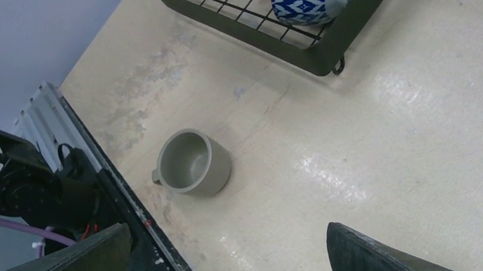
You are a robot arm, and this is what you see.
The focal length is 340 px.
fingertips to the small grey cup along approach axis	0.186m
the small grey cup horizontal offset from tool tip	left 0.038m
